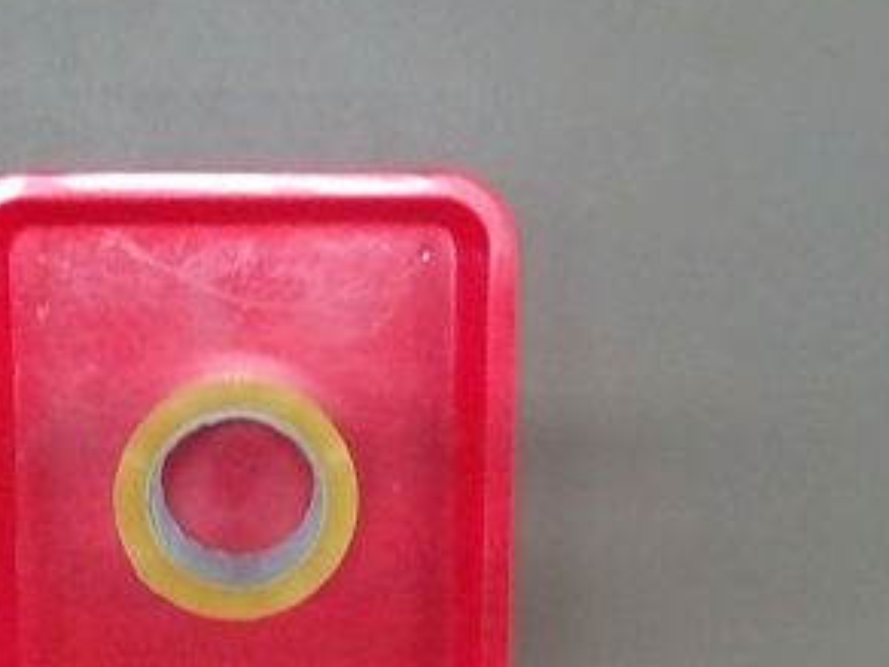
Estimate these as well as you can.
Comparing the red tray seen at (232, 635) and the tape seen at (205, 580), the physically smaller object is the tape.
The position of the tape seen at (205, 580), relative to the red tray seen at (232, 635) in the camera's left/right, up/down and forward/back directions, is 1 cm left, 4 cm up and 5 cm back.
